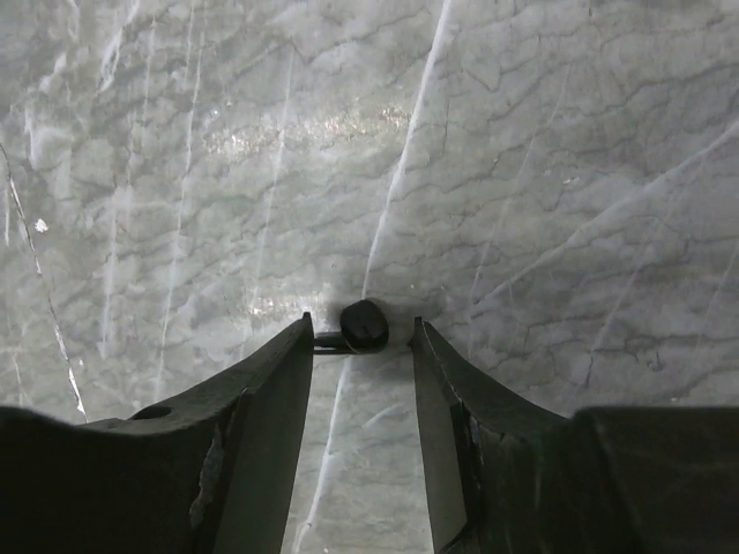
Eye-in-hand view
The point at (193, 130) has a depth from the camera of 6.1 inches.
The point at (262, 506) has a depth from the camera of 3.5 inches.
The point at (663, 309) has a depth from the camera of 5.1 inches.
The point at (709, 287) has a depth from the camera of 5.0 inches.
